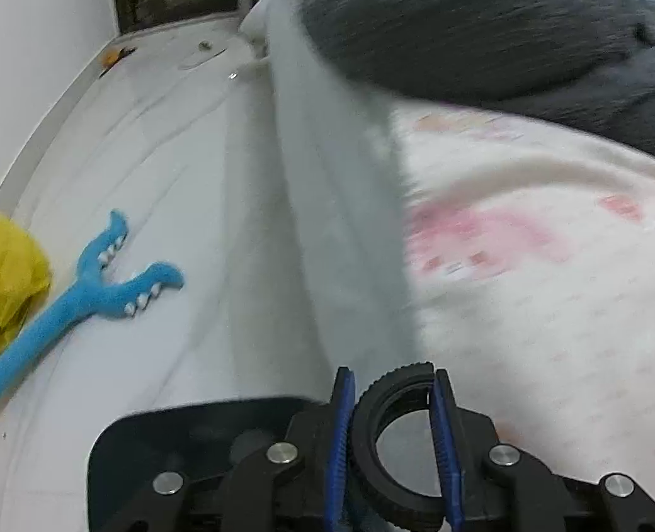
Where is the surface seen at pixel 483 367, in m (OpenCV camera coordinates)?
(0.057, 0.037, 0.131)

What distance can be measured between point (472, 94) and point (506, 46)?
0.123ft

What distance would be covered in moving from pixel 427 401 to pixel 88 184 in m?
1.092

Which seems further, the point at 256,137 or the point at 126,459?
the point at 256,137

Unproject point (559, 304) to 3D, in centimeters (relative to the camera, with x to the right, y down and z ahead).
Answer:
(8.7, 1.4, 12.7)

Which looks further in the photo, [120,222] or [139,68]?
[139,68]

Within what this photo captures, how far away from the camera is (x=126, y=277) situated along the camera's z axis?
27.70 inches

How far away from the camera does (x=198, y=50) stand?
146.0 cm

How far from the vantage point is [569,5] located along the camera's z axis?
5.86 inches

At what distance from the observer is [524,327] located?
0.127 meters

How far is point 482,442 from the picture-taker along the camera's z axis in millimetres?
78

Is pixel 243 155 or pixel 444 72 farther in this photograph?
pixel 243 155

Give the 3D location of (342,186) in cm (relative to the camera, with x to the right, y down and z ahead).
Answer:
(0.9, -5.6, 26.7)

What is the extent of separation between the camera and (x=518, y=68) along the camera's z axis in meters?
0.178

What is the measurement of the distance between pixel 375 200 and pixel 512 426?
0.462ft

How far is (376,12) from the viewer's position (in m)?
0.188

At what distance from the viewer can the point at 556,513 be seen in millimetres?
50

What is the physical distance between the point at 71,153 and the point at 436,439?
4.396 feet

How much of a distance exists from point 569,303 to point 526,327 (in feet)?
0.068

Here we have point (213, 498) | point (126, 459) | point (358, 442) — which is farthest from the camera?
point (126, 459)

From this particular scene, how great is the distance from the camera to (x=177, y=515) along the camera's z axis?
58 millimetres

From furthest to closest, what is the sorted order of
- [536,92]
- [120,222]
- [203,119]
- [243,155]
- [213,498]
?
[203,119] → [243,155] → [120,222] → [536,92] → [213,498]

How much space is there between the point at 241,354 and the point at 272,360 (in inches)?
2.06
